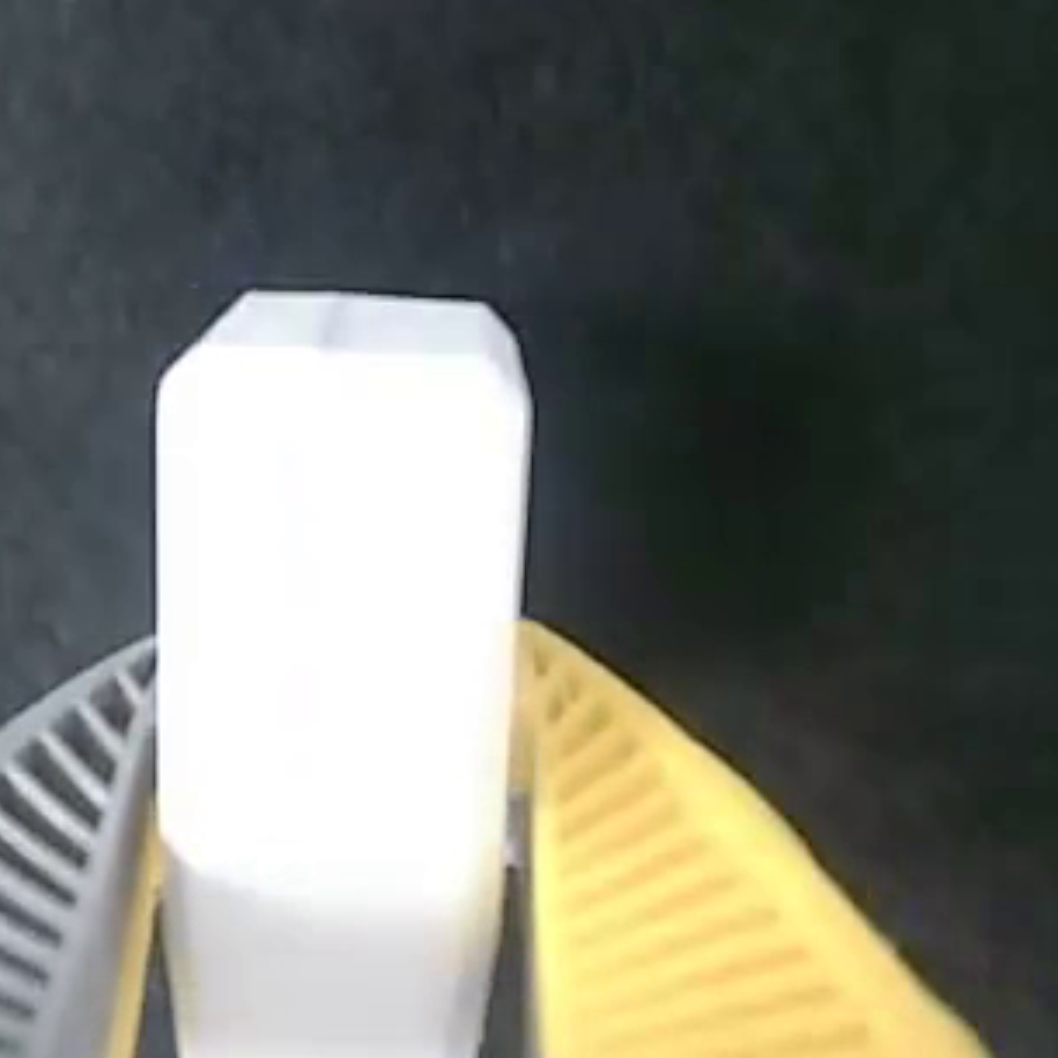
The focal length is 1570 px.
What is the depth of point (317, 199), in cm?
12.4
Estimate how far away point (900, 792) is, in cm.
12.6
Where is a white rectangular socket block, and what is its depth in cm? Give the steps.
Location: (338, 487)
Endpoints: (157, 721), (508, 721)
Apparent size = 508 - 157 = 351 px
Actual size ≈ 2.3 cm
Distance = focal length * actual size / apparent size = 1570 * 2.3 / 351 = 10.3 cm
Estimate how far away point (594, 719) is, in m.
0.113
